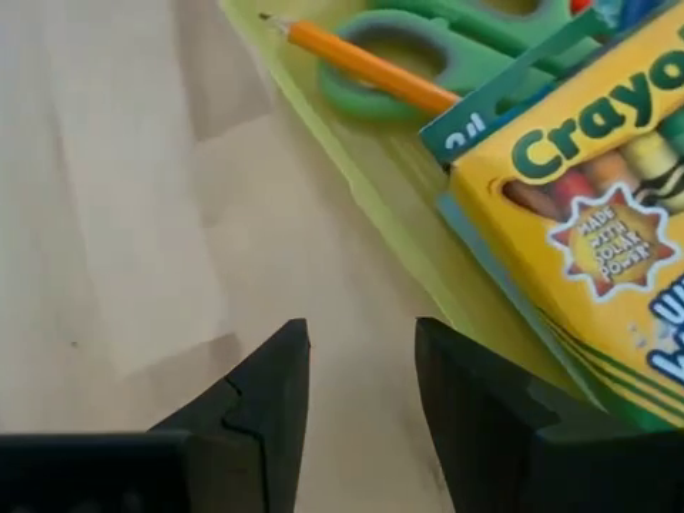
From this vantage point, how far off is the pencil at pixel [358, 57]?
Approx. 14.7 centimeters
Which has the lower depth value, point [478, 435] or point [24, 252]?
Point [478, 435]
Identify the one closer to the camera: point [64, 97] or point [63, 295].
Point [63, 295]
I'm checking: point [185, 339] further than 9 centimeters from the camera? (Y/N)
Y
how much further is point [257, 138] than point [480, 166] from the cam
Approx. 5.2 centimeters
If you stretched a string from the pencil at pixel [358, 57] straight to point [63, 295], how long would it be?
Approx. 12.9 centimeters
